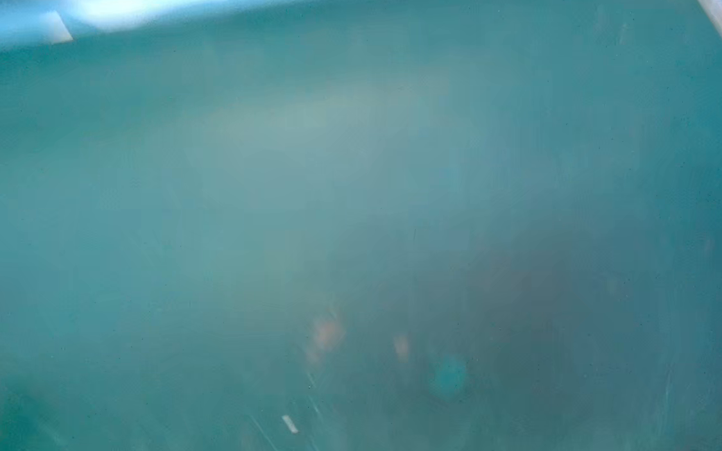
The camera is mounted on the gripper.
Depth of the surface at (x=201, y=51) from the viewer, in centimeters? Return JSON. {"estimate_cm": 37.1}
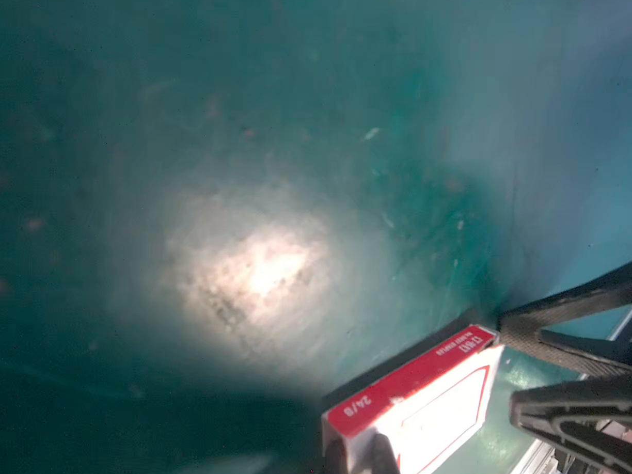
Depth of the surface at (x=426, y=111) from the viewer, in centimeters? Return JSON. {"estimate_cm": 8.1}
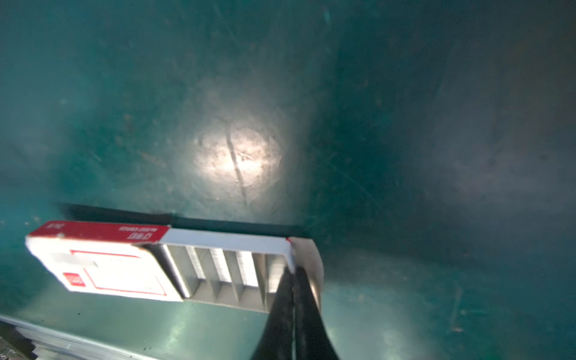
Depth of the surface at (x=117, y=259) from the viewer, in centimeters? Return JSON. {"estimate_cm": 9.0}
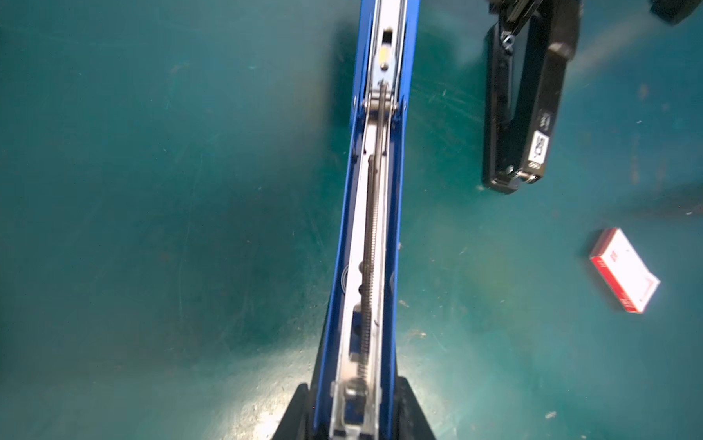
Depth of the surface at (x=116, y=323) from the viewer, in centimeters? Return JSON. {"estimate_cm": 13.5}
